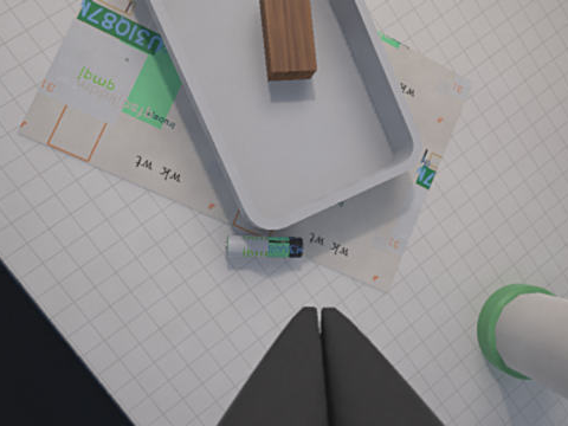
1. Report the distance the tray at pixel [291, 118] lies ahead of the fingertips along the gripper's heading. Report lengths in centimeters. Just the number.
31.4
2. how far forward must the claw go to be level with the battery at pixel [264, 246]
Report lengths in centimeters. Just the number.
26.5
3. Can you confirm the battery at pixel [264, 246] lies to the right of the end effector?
Nope.
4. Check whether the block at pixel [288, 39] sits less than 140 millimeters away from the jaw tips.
Nope.
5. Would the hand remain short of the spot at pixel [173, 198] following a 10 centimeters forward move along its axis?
Yep.
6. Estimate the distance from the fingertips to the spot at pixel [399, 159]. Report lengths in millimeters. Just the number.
315
